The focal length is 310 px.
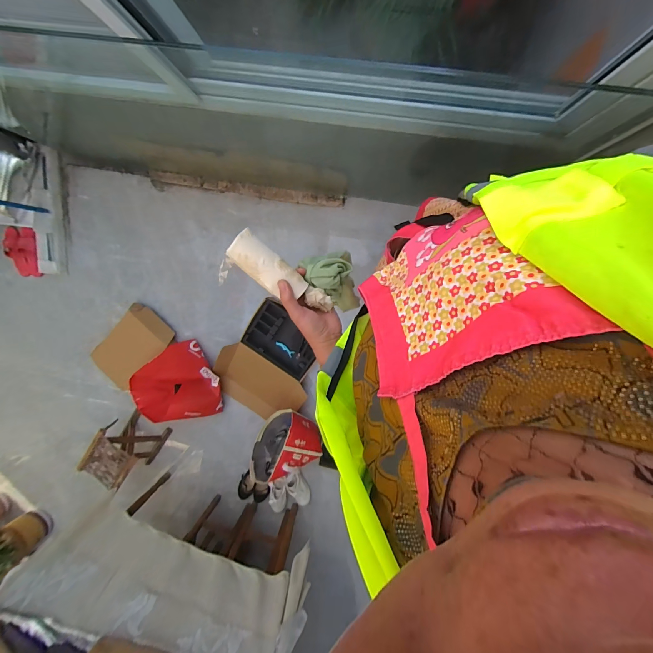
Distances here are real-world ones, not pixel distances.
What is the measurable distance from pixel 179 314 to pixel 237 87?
3.709 ft

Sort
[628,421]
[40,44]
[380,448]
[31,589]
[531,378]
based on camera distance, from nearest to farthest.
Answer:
[628,421], [531,378], [380,448], [31,589], [40,44]

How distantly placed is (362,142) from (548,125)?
28.59 inches

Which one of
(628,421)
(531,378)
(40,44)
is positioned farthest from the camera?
(40,44)

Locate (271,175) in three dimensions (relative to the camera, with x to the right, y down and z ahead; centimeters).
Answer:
(-24.7, -68.2, 137.7)

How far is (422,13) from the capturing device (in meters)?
0.957

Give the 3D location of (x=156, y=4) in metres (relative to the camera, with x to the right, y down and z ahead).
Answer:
(-0.322, -0.611, 0.579)

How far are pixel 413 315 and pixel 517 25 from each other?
1.742 metres

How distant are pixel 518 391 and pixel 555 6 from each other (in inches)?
69.37

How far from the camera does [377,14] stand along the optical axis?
38.77 inches

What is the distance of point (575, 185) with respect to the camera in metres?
0.215

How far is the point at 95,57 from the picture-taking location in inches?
53.01

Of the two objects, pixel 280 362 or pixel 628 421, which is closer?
pixel 628 421

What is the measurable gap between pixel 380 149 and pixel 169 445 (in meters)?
1.868

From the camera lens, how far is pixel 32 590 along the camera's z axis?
98.1 cm

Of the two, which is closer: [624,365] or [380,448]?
[624,365]

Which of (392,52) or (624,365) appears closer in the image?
(624,365)

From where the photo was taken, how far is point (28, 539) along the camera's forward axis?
1.635 metres

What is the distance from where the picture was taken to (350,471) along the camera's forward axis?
0.920ft

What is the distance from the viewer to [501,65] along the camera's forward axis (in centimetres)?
142.2

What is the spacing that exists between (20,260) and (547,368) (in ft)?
7.675

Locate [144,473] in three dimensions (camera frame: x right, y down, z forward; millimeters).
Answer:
(-970, 787, 1631)

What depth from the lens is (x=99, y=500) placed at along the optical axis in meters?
1.370
